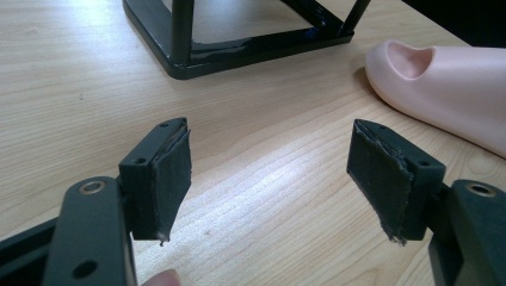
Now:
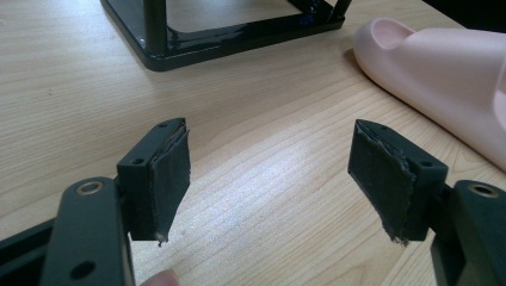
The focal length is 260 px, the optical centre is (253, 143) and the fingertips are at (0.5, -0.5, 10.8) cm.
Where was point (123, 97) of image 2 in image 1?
[149, 103]
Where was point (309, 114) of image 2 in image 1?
[322, 124]
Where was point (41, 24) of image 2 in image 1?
[71, 32]
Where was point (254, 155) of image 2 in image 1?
[272, 162]
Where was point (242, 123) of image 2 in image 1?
[260, 131]
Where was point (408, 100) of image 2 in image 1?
[416, 115]
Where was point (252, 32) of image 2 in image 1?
[267, 44]
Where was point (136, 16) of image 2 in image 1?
[160, 26]
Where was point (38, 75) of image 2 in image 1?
[71, 80]
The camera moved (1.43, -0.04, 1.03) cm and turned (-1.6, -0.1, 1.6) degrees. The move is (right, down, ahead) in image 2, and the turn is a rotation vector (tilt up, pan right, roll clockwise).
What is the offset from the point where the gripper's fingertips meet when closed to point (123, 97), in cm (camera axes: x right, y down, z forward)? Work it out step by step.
Match in image 1: (149, 103)
Lens distortion: small
Without the rotation = (149, 103) rotated by (1.6, 0.1, -1.6) degrees = (148, 98)
Parallax in x = 148 - 123 = 25 px
Pixels from centre = 148 - 253 = -105 px
Depth = (focal length * move right - pixels from centre * move ahead) / parallax = (260 * 1.43 - (-105) * 1.03) / 25 = (371.8 - (-108.15)) / 25 = 479.95 / 25 = 19.2 cm
Right of the camera = (x - centre x) * depth / focal length = (123 - 253) * 19.2 / 260 = -9.6 cm
Down from the camera = (y - centre y) * depth / focal length = (97 - 143) * 19.2 / 260 = -3.4 cm
From the fingertips = (right, down, depth) - fingertips = (-9.6, -3.4, 19.2) - (0.5, -0.5, 10.8) = (-10.1, -2.9, 8.4) cm
Between the fingers? no
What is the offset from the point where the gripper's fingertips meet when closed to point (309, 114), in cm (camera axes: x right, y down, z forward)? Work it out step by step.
Match in image 1: (322, 124)
Lens distortion: small
Without the rotation = (322, 124) rotated by (1.6, 0.1, -1.6) degrees = (322, 115)
Parallax in x = 322 - 309 = 13 px
Pixels from centre = 322 - 253 = 69 px
Depth = (focal length * move right - pixels from centre * move ahead) / parallax = (260 * 1.43 - 69 * 1.03) / 13 = (371.8 - 71.07) / 13 = 300.73 / 13 = 23.1 cm
Right of the camera = (x - centre x) * depth / focal length = (309 - 253) * 23.1 / 260 = 5.0 cm
Down from the camera = (y - centre y) * depth / focal length = (114 - 143) * 23.1 / 260 = -2.6 cm
From the fingertips = (right, down, depth) - fingertips = (5.0, -2.6, 23.1) - (0.5, -0.5, 10.8) = (4.5, -2.1, 12.3) cm
Between the fingers? no
